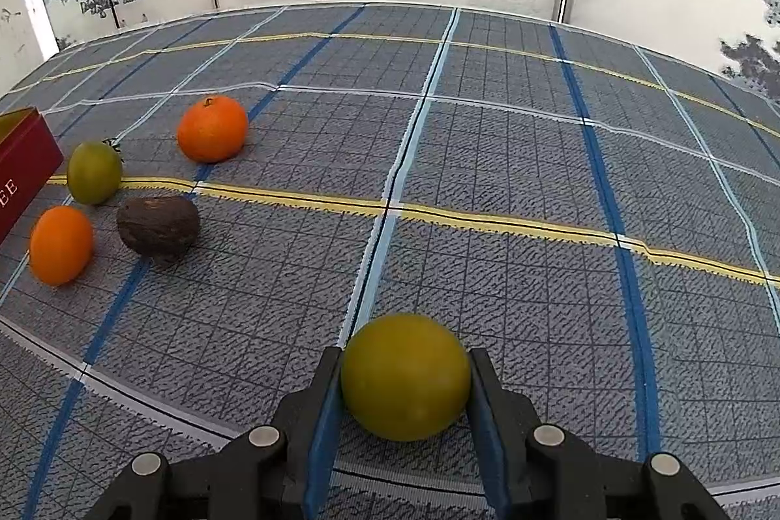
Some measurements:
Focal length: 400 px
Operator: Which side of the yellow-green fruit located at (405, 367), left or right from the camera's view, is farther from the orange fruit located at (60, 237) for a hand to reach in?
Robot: Right
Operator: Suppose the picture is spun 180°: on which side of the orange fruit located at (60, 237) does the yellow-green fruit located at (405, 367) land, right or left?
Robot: Left
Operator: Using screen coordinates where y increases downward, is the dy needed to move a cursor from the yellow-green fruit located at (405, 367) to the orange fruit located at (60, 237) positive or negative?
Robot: Negative
